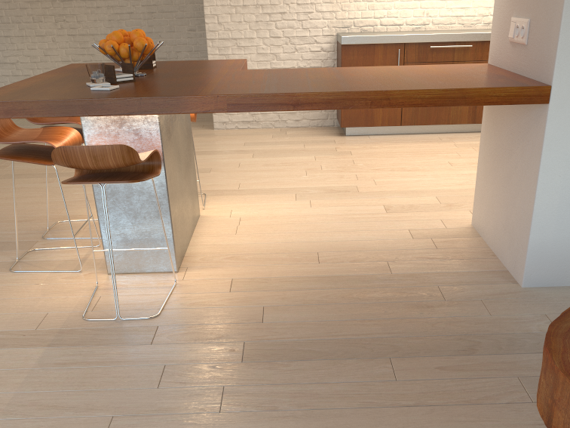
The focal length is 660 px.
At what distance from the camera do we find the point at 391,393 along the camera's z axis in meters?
2.30

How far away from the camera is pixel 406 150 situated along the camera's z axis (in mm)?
6205

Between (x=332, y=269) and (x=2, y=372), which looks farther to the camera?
(x=332, y=269)

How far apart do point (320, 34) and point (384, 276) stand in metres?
4.38

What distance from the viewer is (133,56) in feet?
11.9

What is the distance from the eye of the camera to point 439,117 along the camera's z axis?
6.83 m

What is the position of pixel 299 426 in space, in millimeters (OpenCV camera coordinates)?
(48, 705, 2121)

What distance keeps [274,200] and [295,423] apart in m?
2.75

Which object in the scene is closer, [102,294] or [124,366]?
[124,366]

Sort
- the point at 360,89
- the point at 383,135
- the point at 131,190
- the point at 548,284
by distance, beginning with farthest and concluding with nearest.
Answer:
the point at 383,135, the point at 131,190, the point at 548,284, the point at 360,89

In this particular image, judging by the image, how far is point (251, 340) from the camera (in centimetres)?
273

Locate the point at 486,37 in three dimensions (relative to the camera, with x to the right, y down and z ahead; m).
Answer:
(1.90, -1.62, 6.60)

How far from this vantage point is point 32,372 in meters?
2.54

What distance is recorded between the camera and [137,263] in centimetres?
350

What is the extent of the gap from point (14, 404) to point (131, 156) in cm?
109

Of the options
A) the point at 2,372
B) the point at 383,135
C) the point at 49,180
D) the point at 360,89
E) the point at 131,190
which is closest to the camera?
the point at 2,372

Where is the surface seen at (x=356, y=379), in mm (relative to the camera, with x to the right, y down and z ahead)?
(268, 612, 2403)

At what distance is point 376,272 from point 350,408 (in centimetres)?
128

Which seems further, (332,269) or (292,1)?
(292,1)

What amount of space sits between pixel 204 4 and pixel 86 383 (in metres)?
5.38

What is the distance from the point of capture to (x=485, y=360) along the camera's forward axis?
2.50 metres

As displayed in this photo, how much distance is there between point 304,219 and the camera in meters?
4.33

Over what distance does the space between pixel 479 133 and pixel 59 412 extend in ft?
18.2
